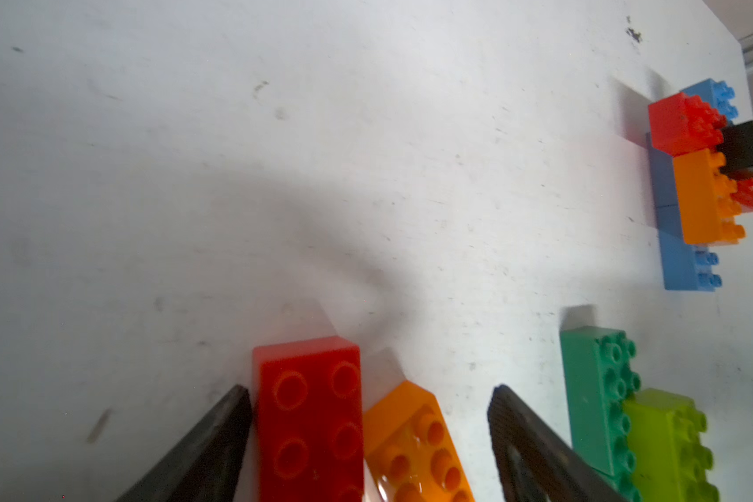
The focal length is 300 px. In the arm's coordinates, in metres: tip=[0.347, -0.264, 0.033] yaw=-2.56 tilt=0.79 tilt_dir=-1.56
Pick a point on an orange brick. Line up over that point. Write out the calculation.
Orange brick: at (709, 210)
Where the gripper would land: (368, 399)
Gap right in the image ≈ 0.262 m
Gap up in the image ≈ 0.082 m
Image right, in the arm's axes = (cos(yaw), sin(yaw)) = (cos(-2.56), sin(-2.56)) = (-0.836, -0.549)
Image up, in the arm's axes = (-sin(yaw), cos(yaw)) = (0.549, -0.836)
Move = gap right × image right + gap up × image up = 0.262 × (-0.836, -0.549) + 0.082 × (0.549, -0.836) = (-0.174, -0.212) m
Goal = tip + move = (0.347, -0.264) + (-0.174, -0.212) = (0.173, -0.476) m
Distance to move = √((-0.174)² + (-0.212)²) = 0.274 m
Already lined up (within 0.02 m)? 0.274 ≥ 0.02, so no
